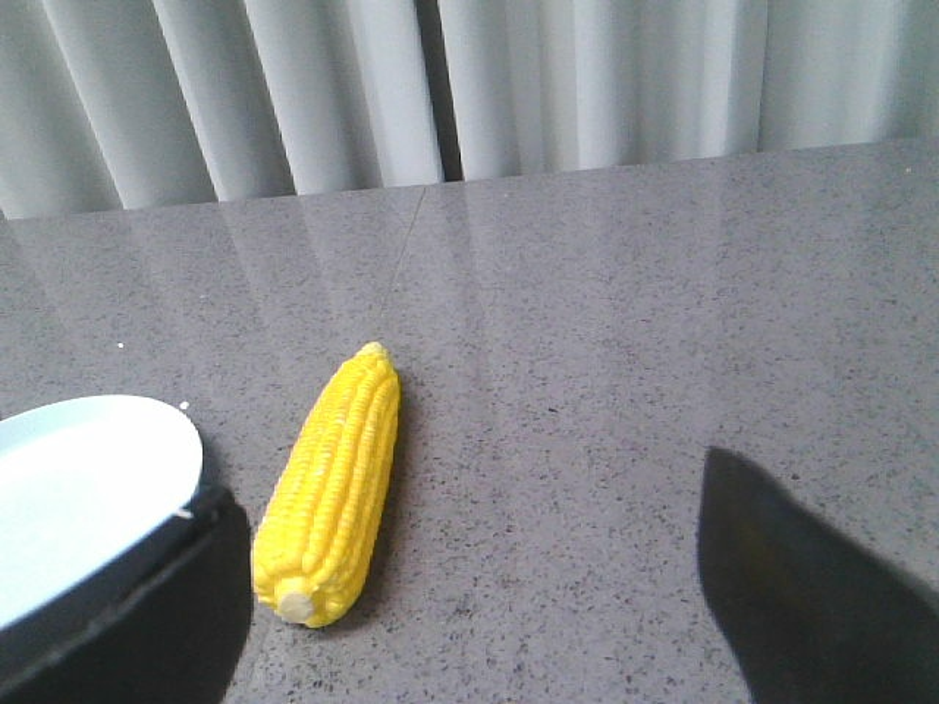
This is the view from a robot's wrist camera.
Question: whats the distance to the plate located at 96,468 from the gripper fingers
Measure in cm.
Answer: 36.5

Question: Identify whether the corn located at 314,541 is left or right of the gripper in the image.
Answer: left

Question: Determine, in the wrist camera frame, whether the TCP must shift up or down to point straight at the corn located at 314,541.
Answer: down

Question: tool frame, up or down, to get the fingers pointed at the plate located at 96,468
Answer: down

